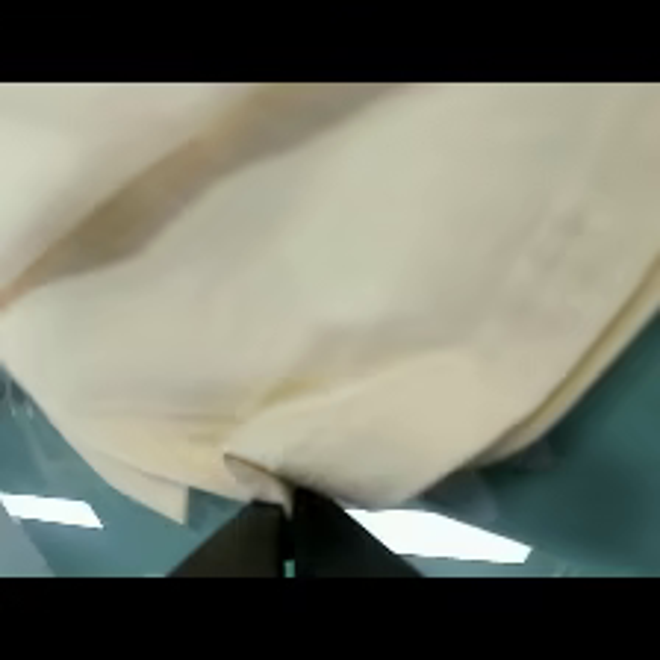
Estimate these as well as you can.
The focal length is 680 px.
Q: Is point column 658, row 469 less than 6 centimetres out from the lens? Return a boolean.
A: false
